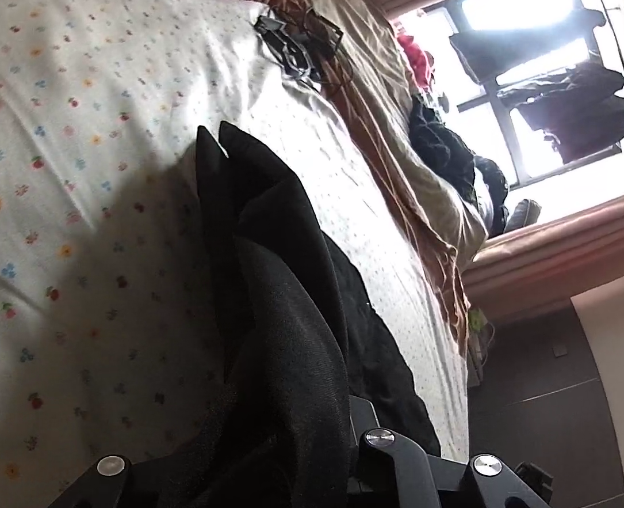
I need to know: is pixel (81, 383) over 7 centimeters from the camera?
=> yes
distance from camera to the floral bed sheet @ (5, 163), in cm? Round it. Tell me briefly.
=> Along the camera's viewing axis, the floral bed sheet @ (5, 163) is 12 centimeters out.
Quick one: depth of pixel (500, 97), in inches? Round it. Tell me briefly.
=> From the viewpoint of this photo, pixel (500, 97) is 73 inches away.
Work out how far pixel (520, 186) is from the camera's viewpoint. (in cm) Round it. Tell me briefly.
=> From the lens, pixel (520, 186) is about 243 centimeters away.
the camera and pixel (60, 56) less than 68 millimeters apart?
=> no
